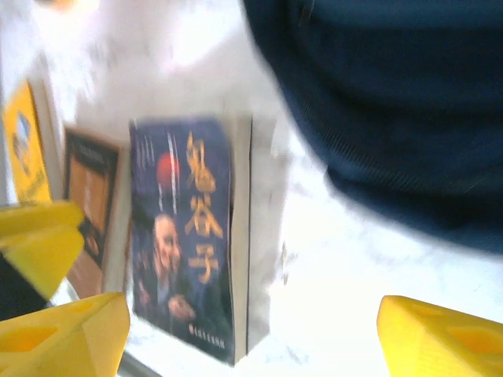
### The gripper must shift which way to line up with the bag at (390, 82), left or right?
right

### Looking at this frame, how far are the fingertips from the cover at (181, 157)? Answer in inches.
7.8

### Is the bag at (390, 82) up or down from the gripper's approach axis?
up

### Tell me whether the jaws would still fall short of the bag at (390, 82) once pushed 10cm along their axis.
no

